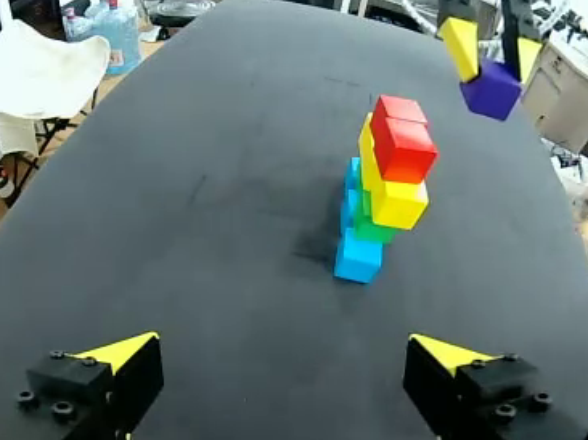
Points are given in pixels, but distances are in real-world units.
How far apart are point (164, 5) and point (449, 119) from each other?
145.8 centimetres

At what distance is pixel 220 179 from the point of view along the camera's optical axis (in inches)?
12.61

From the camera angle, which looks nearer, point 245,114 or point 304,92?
point 245,114

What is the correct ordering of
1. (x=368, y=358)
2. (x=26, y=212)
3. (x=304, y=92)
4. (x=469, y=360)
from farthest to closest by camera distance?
(x=304, y=92)
(x=26, y=212)
(x=368, y=358)
(x=469, y=360)

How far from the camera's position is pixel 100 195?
287 millimetres

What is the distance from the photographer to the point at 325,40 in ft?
1.863

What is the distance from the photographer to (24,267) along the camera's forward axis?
0.748 ft

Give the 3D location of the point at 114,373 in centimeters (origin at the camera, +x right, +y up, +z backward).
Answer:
(-4.6, -4.0, -7.2)

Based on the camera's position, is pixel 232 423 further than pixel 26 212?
No

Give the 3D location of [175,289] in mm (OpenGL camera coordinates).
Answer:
(-90, -54, -246)

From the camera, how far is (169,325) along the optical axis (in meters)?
0.228

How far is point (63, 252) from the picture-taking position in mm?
244

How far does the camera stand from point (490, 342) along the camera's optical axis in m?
0.249

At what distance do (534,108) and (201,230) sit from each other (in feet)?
7.641

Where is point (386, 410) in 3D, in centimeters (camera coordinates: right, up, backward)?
(6.7, -13.7, -21.0)

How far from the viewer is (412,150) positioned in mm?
201

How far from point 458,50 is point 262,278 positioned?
0.219 m

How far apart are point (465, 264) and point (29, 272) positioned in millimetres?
403

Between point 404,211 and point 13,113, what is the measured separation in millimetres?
1171

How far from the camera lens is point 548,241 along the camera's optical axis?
338mm

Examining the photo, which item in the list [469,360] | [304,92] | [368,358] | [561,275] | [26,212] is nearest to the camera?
[469,360]

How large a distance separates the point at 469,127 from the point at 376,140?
31.7 cm
